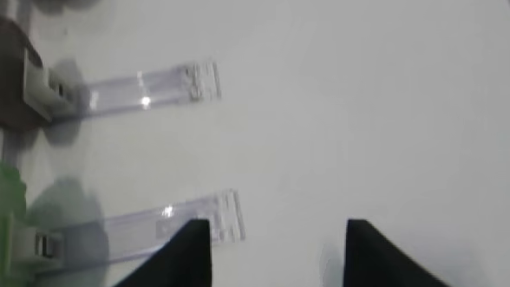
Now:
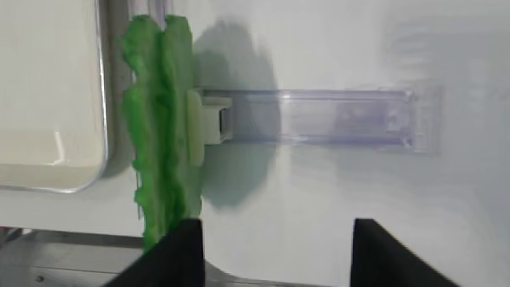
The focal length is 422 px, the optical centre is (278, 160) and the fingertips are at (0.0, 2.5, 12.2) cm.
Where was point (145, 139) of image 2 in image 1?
out of view
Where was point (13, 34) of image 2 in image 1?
out of view
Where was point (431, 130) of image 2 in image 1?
[234, 224]
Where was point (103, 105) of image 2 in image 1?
out of view
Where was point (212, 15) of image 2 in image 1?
[52, 176]
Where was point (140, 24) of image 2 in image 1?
out of view
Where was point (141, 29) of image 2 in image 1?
out of view
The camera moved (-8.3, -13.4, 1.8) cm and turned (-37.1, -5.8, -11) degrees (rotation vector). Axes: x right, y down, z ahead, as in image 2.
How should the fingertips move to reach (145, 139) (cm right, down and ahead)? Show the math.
Match in image 1: out of view, so can't triangulate
Depth by eye ≈ 16.6 cm
Right of the camera = (x - centre x) * depth / focal length = (145 - 278) * 16.6 / 422 = -5.2 cm
Down from the camera = (y - centre y) * depth / focal length = (139 - 160) * 16.6 / 422 = -0.8 cm
From the fingertips = (right, down, depth) - fingertips = (-5.2, -0.8, 16.6) - (0.0, 2.5, 12.2) = (-5.2, -3.3, 4.4) cm
Between the fingers? no
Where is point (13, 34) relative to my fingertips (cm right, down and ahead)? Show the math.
Match in image 1: out of view, so can't triangulate
Depth by eye ≈ 27.9 cm
Right of the camera ≈ -17.3 cm
Down from the camera ≈ -8.2 cm
From the fingertips = (right, down, depth) - fingertips = (-17.3, -8.2, 27.9) - (0.0, 2.5, 12.2) = (-17.3, -10.7, 15.7) cm
Between the fingers? no
